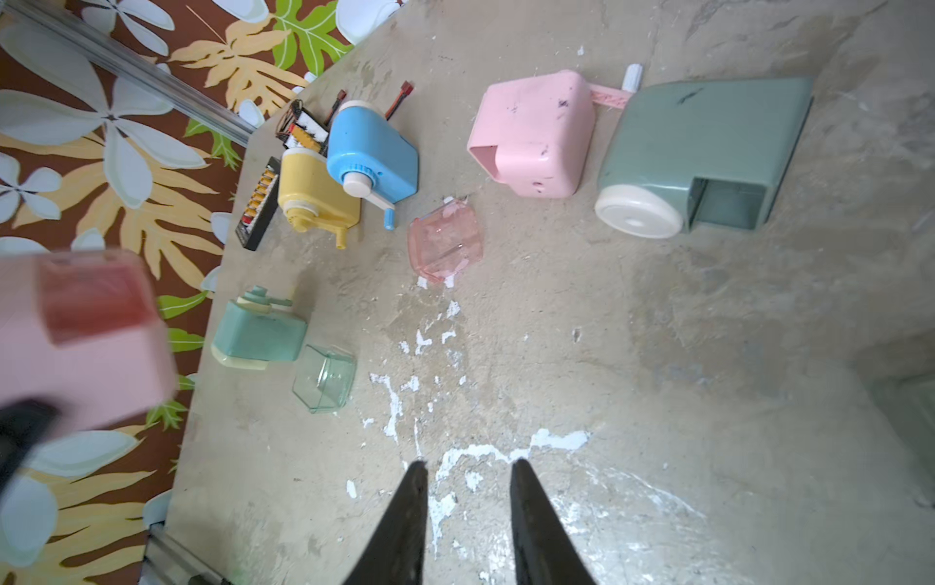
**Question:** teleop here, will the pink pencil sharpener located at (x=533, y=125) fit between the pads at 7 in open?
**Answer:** Yes.

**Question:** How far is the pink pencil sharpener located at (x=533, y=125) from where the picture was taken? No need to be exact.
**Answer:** Approximately 22 cm.

